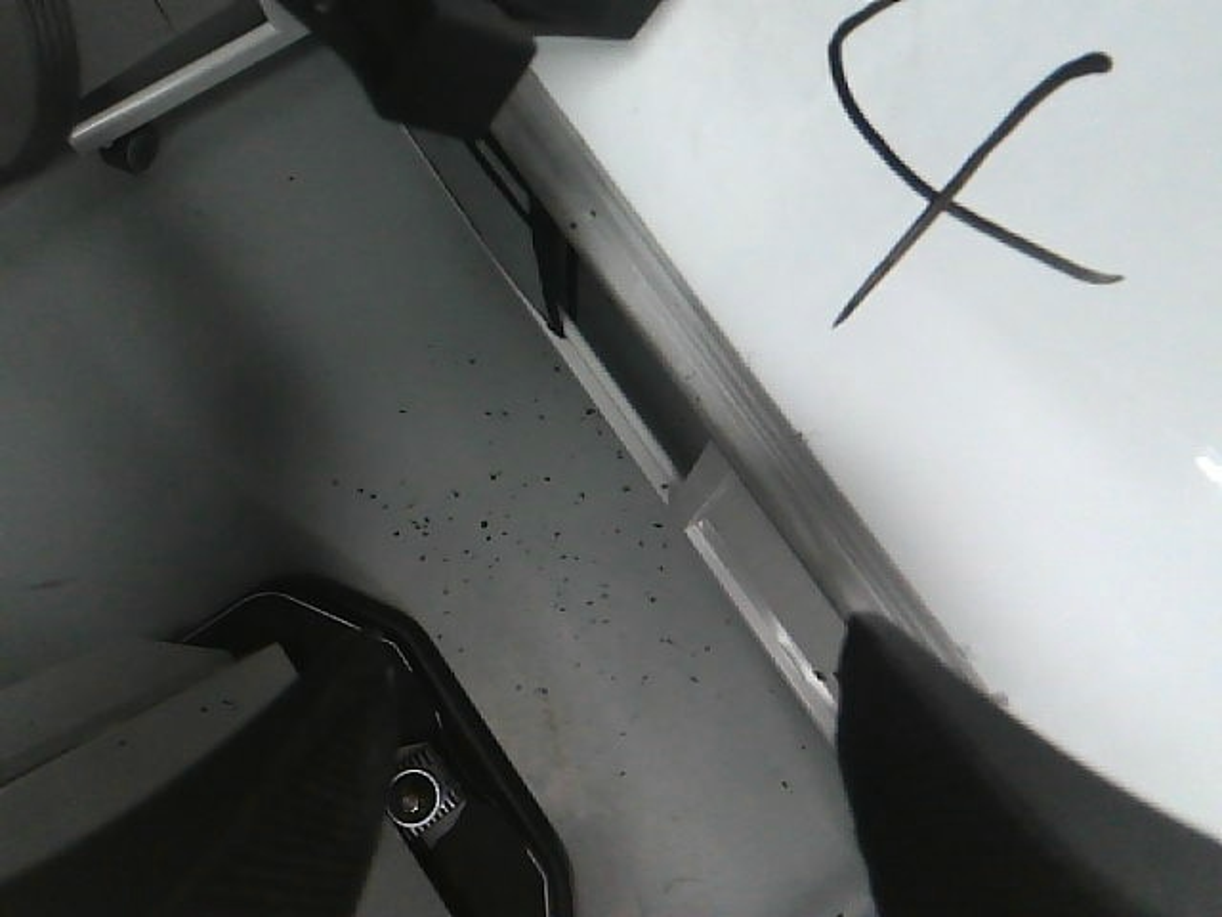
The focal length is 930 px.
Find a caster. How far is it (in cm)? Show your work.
Location: (134, 151)
Opposite edges: (112, 165), (159, 140)
Span in the image = √((159 − 112)² + (165 − 140)²) = 53 px
Actual span ≈ 6.5 cm
Depth = focal length × actual span / span in the image = 930 × 6.5 / 53 = 114.1 cm
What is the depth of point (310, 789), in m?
0.085
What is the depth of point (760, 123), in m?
0.231
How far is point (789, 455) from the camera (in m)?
0.243
